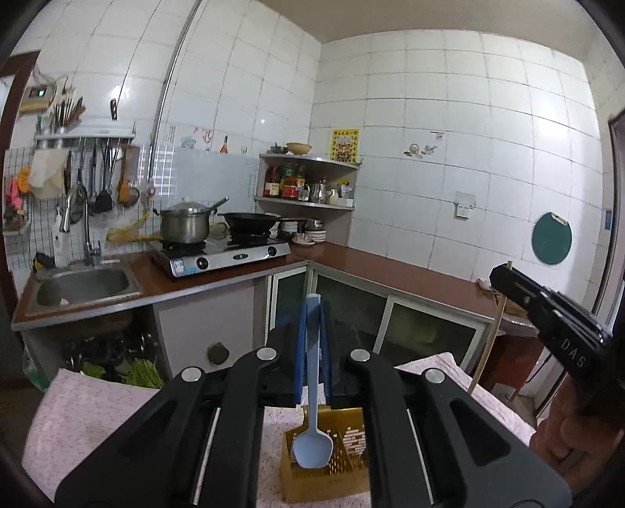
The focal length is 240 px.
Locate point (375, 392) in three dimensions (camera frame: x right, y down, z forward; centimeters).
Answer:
(1.8, 4.1, 5.9)

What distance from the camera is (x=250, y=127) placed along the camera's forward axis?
59.85 inches

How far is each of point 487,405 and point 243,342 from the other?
1.197 metres

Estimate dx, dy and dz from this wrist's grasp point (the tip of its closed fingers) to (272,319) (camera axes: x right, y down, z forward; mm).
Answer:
(-220, 346, 1154)

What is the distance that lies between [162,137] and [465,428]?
1.499m

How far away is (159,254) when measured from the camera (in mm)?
908

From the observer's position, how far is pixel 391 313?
1157 mm

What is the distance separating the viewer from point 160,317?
2.536 feet

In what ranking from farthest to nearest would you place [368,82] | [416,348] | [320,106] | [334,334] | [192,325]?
1. [320,106]
2. [368,82]
3. [416,348]
4. [192,325]
5. [334,334]

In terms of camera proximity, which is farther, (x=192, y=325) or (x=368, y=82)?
(x=368, y=82)

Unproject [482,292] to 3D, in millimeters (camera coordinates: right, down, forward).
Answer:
(1011, 251, 1156)

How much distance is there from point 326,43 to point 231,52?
3.768ft

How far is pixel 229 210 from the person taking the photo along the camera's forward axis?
5.184ft

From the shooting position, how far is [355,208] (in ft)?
6.038

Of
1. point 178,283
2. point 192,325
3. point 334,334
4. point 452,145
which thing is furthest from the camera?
point 452,145

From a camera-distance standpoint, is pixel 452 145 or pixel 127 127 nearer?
pixel 127 127

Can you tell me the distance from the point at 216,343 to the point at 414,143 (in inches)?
69.67

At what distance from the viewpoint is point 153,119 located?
3.156 ft

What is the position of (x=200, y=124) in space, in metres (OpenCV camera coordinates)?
(-0.681, -0.770, 1.216)

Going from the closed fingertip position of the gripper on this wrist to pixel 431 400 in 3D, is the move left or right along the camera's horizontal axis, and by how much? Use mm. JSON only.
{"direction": "right", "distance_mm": 35}

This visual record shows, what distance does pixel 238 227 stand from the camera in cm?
127.2

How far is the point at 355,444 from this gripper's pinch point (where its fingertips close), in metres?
0.289

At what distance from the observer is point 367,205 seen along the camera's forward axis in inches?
70.03

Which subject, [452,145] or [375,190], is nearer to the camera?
[452,145]

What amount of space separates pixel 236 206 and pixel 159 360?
1.136m

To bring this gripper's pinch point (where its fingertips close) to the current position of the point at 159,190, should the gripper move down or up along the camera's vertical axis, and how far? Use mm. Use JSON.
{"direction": "up", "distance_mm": 373}

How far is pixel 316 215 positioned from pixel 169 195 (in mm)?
1204
